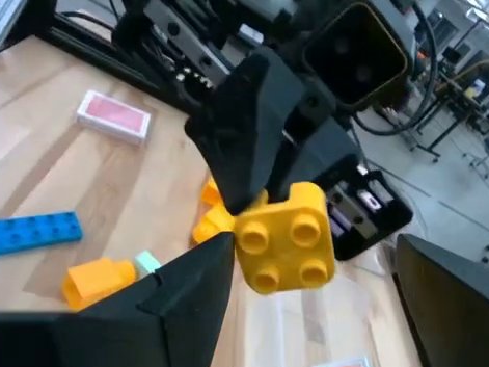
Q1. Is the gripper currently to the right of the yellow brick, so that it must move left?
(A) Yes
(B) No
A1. (A)

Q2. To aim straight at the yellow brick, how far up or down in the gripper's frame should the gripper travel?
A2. 4 mm up.

